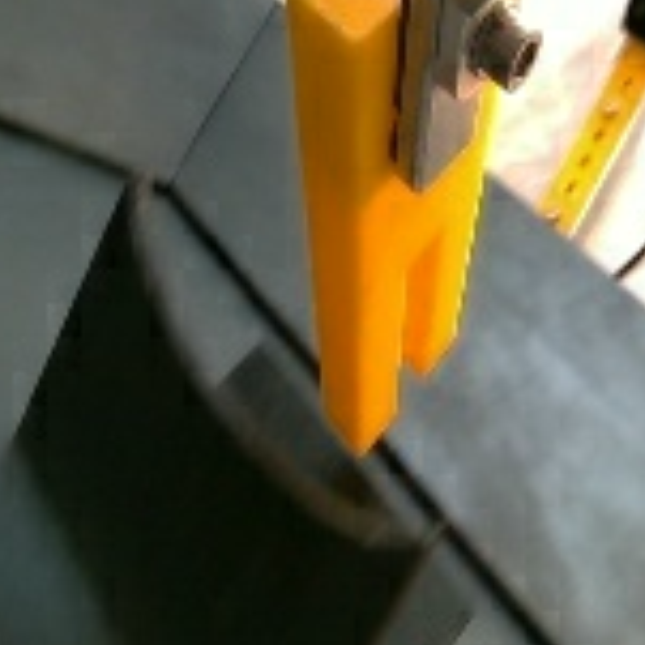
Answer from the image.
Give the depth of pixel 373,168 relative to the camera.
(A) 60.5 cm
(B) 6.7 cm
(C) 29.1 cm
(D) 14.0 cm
(D) 14.0 cm
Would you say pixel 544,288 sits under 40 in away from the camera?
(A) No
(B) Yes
(B) Yes
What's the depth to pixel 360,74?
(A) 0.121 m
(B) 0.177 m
(A) 0.121 m
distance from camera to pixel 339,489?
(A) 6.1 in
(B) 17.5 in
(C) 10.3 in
(C) 10.3 in
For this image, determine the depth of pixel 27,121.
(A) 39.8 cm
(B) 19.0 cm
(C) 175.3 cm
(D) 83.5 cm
(A) 39.8 cm
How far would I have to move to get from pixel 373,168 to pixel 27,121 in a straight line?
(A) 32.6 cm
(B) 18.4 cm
(A) 32.6 cm
